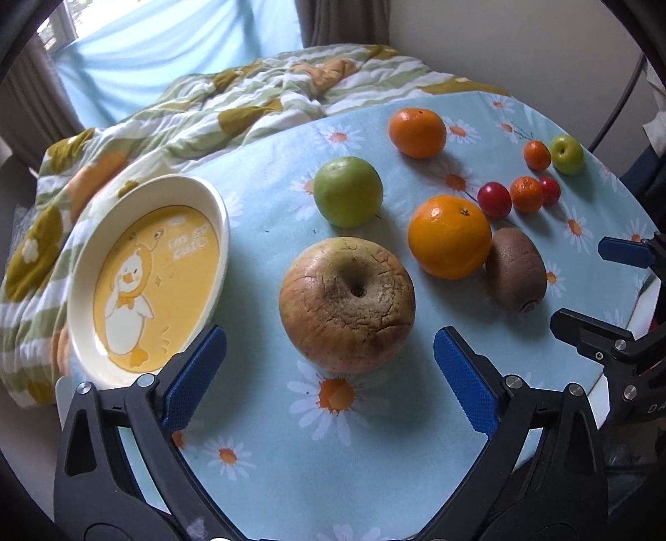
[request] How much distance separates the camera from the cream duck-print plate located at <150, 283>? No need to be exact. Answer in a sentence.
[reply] In this image, the depth of the cream duck-print plate located at <150, 283> is roughly 18 centimetres.
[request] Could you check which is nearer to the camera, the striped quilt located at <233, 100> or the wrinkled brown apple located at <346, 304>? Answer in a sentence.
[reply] Of the striped quilt located at <233, 100> and the wrinkled brown apple located at <346, 304>, the lower depth value goes to the wrinkled brown apple.
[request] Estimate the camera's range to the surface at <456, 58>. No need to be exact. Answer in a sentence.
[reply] The camera is separated from the surface at <456, 58> by 71 centimetres.
